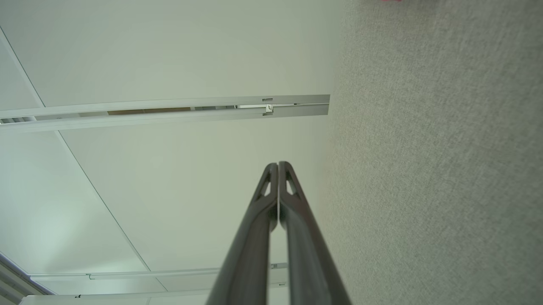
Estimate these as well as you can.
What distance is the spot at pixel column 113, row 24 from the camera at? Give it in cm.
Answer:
Its depth is about 55.9 centimetres.
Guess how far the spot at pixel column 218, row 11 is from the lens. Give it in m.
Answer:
About 0.573 metres from the camera.
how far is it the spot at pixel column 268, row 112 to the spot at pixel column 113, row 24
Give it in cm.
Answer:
About 51.1 centimetres.
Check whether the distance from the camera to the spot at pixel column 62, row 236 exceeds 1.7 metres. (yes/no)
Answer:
no
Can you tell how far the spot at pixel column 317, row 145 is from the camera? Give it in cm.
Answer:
82.0 centimetres, roughly.
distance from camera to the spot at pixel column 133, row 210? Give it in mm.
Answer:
About 903 millimetres.
